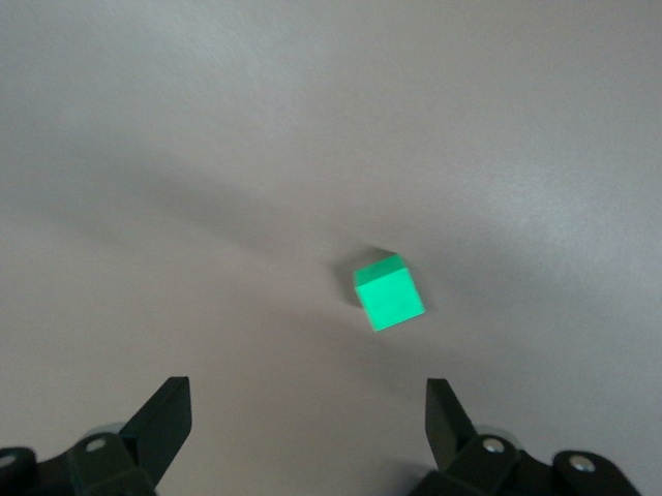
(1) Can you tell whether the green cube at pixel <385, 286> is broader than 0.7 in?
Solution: yep
